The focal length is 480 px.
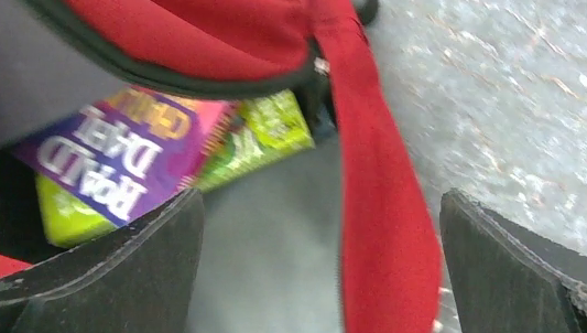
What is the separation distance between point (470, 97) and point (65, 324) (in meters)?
0.36

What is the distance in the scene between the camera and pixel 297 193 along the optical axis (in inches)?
14.65

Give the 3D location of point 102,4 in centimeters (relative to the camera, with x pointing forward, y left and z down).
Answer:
(15.4, 6.1, -5.2)

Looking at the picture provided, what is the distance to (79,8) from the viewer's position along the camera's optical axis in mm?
148

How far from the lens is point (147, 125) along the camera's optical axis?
31.2 centimetres

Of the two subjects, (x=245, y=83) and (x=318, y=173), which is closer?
(x=245, y=83)

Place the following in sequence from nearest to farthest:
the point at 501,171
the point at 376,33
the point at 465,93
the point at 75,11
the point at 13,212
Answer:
the point at 75,11, the point at 13,212, the point at 501,171, the point at 465,93, the point at 376,33

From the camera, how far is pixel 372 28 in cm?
42.7

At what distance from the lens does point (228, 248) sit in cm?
37.0

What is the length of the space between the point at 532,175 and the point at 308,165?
17.0 cm

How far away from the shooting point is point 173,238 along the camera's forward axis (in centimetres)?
12.0

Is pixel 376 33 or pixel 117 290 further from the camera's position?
pixel 376 33

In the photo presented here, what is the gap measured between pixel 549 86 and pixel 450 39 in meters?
0.09

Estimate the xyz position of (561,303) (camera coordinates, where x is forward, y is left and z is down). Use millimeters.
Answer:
(72, -41, 21)

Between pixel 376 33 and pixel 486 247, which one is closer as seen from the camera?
pixel 486 247

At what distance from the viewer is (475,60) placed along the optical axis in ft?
1.28

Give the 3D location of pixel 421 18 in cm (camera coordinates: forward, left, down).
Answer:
(41.8, -11.6, -13.4)

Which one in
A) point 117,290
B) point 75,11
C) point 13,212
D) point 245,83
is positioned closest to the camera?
point 117,290

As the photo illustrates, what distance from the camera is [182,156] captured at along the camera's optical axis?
11.78 inches

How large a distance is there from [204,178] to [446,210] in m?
0.23

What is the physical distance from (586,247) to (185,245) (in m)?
0.30

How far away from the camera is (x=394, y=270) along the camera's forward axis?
0.30 metres

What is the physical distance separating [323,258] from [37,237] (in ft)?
0.64
